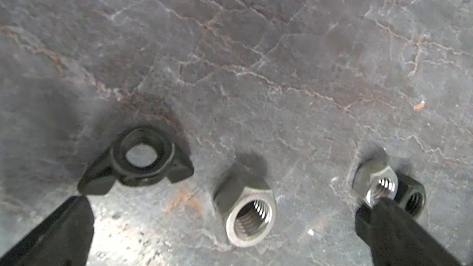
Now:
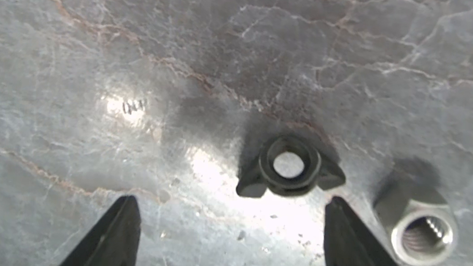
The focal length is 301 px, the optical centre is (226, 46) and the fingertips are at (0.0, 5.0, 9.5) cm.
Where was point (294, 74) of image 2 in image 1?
[159, 65]
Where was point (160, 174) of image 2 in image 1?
out of view
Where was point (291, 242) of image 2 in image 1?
[131, 243]
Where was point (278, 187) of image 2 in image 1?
[128, 177]
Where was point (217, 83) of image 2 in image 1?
[73, 65]
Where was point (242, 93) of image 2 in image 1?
[102, 79]
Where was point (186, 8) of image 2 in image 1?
out of view
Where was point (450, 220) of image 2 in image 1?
[271, 204]
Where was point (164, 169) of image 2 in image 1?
out of view
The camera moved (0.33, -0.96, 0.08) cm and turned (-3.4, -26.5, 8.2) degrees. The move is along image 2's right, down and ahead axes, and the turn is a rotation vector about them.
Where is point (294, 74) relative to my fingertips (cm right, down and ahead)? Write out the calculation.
Same point in image 1: (159, 65)
Lens distortion: small
Without the rotation = (159, 65) rotated by (3.4, 26.5, -8.2) degrees = (302, 46)
Disparity in y = 46 - 74 = -28 px
Pixels from centre = 46 - 46 = 0 px
Depth = (focal length * move down - pixels from centre * move ahead) / disparity = (301 * (-0.96) - 0 * 0.08) / (-28) = (-288.96 - 0) / (-28) = -288.96 / (-28) = 10.3 cm
Right of the camera = (x - centre x) * depth / focal length = (294 - 226) * 10.3 / 301 = 2.3 cm
Down from the camera = (y - centre y) * depth / focal length = (74 - 46) * 10.3 / 301 = 1.0 cm
From the fingertips = (right, down, depth) - fingertips = (2.3, 1.0, 10.3) - (0.0, 5.0, 9.5) = (2.3, -4.0, 0.8) cm
If I closed now, would that point be between the fingertips? no
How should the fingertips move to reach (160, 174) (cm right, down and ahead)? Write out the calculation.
Same point in image 1: out of view, so can't triangulate
Estimated depth ~ 11.8 cm
Right of the camera ~ -2.6 cm
Down from the camera ~ 4.7 cm
From the fingertips = (right, down, depth) - fingertips = (-2.6, 4.7, 11.8) - (0.0, 5.0, 9.5) = (-2.6, -0.3, 2.3) cm
If I closed now, would that point be between the fingertips? no
